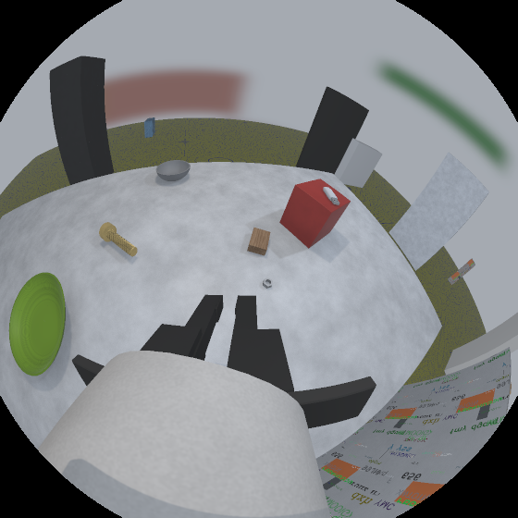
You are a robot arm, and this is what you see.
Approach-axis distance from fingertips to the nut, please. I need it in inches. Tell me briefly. 4.5 inches ahead.
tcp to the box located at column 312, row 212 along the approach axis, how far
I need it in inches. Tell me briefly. The box located at column 312, row 212 is 6.1 inches ahead.
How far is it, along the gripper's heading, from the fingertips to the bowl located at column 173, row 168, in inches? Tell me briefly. 11.4 inches or so.
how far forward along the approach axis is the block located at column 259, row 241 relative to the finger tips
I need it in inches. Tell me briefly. 6.0 inches forward.
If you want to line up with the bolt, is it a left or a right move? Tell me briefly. Looks like left.
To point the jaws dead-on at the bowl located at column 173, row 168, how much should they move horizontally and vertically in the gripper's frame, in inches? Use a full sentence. 7.2 inches to the left and 8.4 inches up should do it.
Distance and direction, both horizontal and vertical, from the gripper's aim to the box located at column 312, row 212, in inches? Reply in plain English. 4.6 inches to the right and 3.3 inches up to line up with the box located at column 312, row 212.
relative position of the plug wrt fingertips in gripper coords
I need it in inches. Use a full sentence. The fingertips need to go 5.9 inches to the right, 4.5 inches up and 5.9 inches forward.
